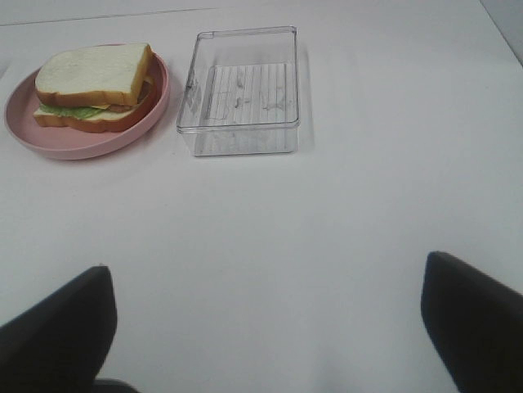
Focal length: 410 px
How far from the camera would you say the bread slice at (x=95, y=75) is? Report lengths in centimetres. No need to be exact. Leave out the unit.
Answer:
50
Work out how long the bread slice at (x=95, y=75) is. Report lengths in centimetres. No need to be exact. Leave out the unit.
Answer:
14
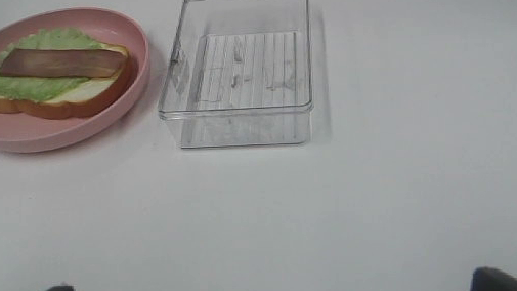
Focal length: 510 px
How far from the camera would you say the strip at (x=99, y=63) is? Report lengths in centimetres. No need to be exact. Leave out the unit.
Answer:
51
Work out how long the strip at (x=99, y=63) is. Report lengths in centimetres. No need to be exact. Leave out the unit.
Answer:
12
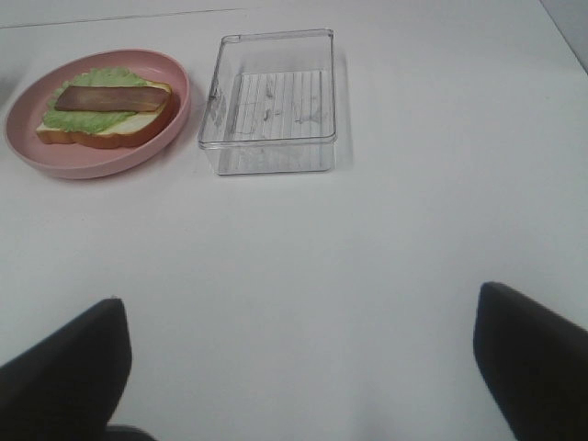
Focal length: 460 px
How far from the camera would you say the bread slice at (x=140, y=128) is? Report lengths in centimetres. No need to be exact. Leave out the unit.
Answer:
49
